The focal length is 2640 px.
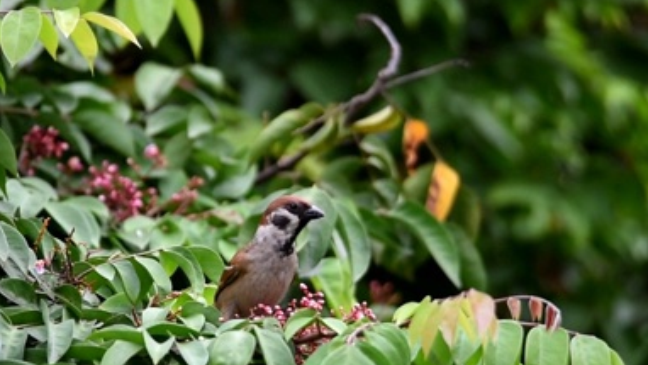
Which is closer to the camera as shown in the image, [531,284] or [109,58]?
[109,58]

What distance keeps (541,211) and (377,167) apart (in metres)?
3.81

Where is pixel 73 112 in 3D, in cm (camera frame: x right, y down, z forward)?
(-77, -21, 808)

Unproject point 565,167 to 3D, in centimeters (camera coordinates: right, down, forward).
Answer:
(120, -8, 1314)

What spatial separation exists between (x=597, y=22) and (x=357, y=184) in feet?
21.3

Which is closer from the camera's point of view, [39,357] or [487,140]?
[39,357]

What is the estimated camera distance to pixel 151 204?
25.6 feet

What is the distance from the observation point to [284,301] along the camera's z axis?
8.33 m

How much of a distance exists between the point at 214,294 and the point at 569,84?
20.6 ft

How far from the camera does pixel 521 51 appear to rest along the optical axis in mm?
13076

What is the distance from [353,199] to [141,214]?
30.1 inches

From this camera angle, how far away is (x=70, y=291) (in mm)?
5835

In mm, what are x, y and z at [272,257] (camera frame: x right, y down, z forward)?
(-146, 211, 7450)

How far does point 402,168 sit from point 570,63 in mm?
4414

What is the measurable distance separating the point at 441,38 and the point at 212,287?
605 cm

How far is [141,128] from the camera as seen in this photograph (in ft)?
28.2

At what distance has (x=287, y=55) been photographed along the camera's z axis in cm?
1227

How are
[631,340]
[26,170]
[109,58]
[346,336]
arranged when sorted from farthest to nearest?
1. [631,340]
2. [109,58]
3. [26,170]
4. [346,336]

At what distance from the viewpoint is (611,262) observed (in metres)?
13.5

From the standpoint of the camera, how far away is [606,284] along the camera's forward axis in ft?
42.8

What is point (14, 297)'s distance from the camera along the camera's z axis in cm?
575

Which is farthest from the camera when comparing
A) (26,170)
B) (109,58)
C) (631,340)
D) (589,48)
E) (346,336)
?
(589,48)

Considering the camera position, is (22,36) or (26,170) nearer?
(22,36)
